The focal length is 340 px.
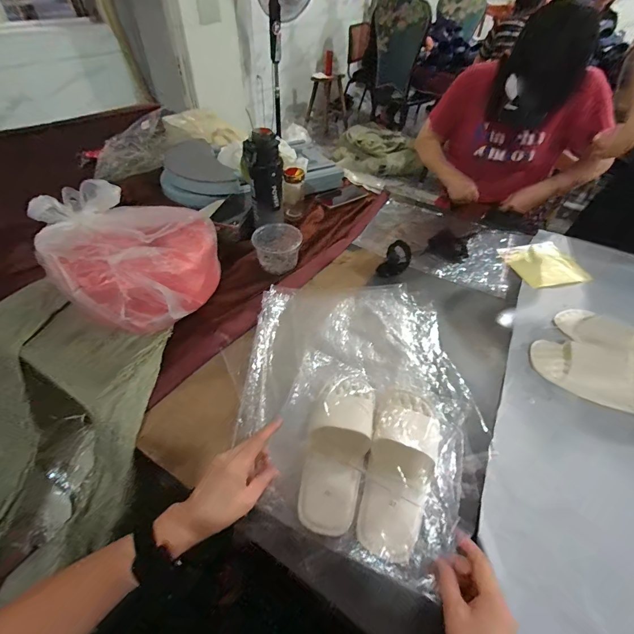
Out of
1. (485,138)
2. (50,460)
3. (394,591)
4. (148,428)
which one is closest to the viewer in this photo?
(394,591)

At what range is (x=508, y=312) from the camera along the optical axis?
28.47 inches

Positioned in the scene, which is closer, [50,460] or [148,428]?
[148,428]

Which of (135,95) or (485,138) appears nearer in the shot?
(485,138)

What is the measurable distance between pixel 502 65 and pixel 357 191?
47.2 cm

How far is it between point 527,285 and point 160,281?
0.788 meters

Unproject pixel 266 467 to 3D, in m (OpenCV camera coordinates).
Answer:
(-0.072, 0.214, 0.478)

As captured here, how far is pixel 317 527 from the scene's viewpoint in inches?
17.53

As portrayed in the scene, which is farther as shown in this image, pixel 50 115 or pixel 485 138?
pixel 50 115

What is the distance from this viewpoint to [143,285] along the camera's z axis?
58.6cm

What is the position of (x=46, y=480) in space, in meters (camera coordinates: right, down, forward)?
(-0.573, 0.346, 0.710)

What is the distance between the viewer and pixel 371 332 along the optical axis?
25.58 inches

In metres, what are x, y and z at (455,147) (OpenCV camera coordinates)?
(0.424, -0.520, 1.030)

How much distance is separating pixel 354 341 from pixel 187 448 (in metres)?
0.336

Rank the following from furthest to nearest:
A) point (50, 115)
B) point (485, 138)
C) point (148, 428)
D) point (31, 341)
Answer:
point (50, 115)
point (485, 138)
point (31, 341)
point (148, 428)

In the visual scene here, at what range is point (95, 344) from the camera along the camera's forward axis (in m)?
0.633

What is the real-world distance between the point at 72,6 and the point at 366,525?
2533mm

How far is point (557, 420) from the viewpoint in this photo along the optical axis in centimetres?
57.2

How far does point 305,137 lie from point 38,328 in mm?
2458

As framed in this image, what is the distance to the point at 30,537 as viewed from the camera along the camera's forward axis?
27.32 inches

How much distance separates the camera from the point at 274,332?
645mm

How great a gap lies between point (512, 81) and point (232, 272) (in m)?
0.796

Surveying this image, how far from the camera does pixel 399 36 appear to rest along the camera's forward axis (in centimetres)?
207.6
